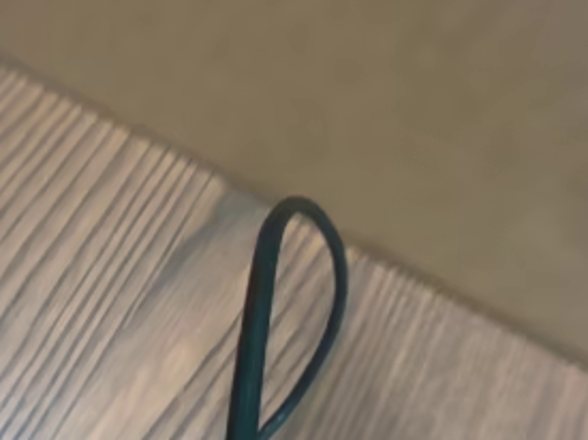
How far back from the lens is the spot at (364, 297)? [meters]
0.297 m.
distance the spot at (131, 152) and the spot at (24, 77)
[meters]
0.063 m.
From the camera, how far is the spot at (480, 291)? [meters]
0.297 m.
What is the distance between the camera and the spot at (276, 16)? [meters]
0.219 m.
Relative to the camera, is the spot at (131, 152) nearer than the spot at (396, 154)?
No.
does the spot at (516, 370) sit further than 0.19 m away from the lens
Yes.
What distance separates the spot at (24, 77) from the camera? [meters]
0.313 m.
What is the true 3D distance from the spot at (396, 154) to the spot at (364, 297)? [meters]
0.074 m.
